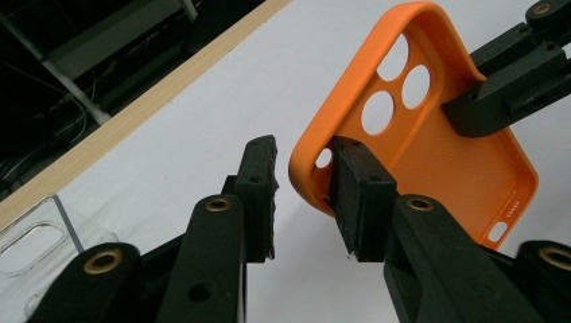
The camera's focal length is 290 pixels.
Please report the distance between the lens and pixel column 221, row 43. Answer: Roughly 19.9 in.
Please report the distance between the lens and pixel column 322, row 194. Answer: Roughly 3.9 in.
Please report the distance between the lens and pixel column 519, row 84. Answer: Roughly 4.2 in.
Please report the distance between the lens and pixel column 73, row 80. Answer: Roughly 58.2 in.
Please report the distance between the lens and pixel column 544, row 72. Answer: Roughly 4.1 in.
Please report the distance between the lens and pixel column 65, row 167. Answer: Roughly 15.8 in.
